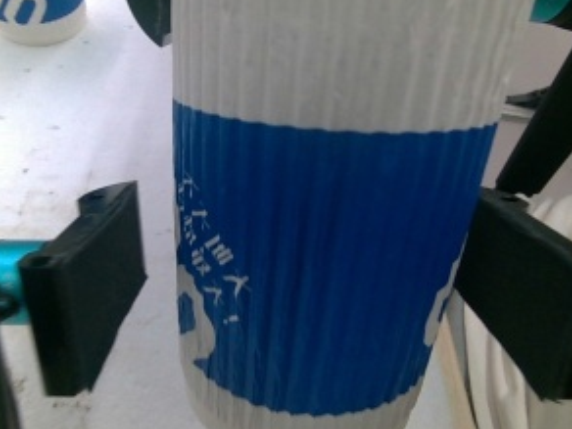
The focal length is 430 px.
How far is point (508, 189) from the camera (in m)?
0.466
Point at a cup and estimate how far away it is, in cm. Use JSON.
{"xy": [341, 63], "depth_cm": 5.4}
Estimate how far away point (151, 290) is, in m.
0.187
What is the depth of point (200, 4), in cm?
6.3
